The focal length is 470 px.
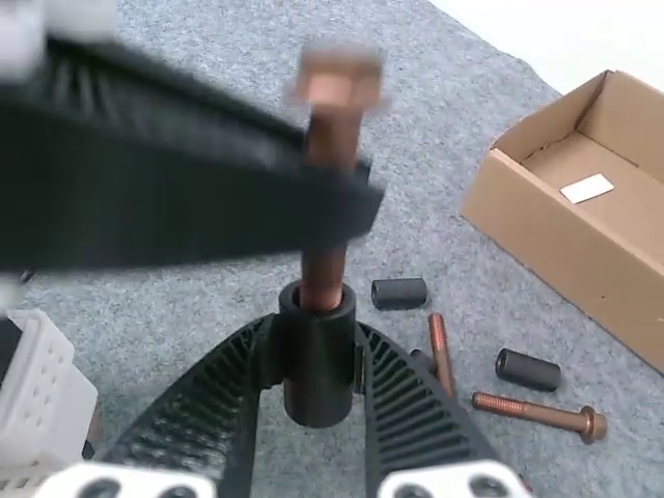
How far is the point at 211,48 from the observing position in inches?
18.15

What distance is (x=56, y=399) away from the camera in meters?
0.18

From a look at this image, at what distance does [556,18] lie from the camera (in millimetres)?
469

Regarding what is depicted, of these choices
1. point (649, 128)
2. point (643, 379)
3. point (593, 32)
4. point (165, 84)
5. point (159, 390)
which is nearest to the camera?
point (165, 84)

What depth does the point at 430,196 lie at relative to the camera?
0.38 meters

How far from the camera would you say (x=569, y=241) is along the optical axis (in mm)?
307

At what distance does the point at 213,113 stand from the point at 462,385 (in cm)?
24.2

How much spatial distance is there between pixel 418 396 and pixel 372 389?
1.1cm

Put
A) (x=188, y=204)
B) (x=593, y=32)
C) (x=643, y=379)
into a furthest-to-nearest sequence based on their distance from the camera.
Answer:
(x=593, y=32)
(x=643, y=379)
(x=188, y=204)

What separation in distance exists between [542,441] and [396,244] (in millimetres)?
156

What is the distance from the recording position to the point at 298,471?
25.1 centimetres

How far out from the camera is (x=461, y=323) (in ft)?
1.03

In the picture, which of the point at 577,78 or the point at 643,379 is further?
the point at 577,78

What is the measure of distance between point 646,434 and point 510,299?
112 mm

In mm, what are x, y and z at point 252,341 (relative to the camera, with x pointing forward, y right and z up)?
(116, -22, -23)

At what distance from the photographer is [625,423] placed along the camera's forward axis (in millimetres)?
287

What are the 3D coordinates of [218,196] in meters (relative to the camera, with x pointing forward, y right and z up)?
(0.066, -0.018, 0.007)

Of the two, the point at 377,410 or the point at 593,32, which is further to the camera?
the point at 593,32

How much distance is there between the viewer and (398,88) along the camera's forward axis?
1.504 feet

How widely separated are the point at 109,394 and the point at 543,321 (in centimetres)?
27.5

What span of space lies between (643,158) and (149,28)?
48.3cm

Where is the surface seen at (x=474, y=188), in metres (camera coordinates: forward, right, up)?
(0.346, 0.098, 0.045)

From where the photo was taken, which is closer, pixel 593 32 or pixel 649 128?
pixel 649 128
